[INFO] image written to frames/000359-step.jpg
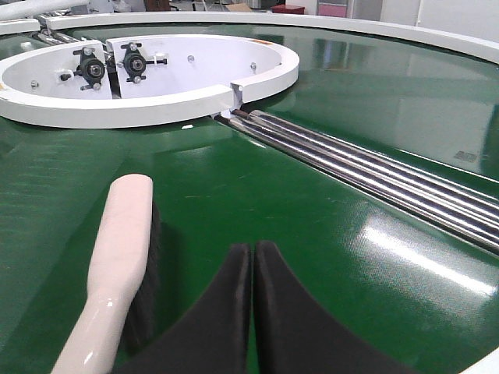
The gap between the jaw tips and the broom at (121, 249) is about 17.2 centimeters.
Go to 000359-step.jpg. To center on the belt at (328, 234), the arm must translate right.
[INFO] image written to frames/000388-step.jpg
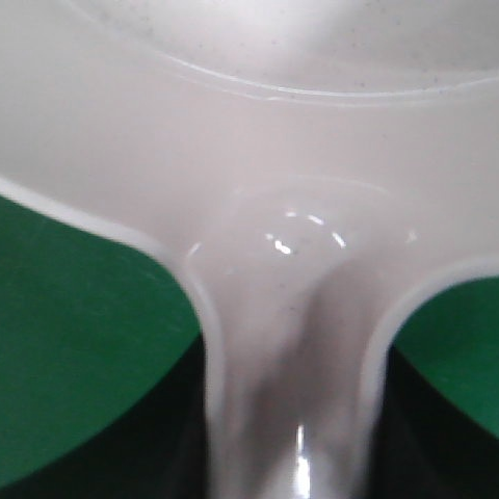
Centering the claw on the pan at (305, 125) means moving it 0.4 centimeters to the right and 4.9 centimeters up.
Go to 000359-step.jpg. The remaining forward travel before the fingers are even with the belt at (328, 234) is 22.2 centimeters.
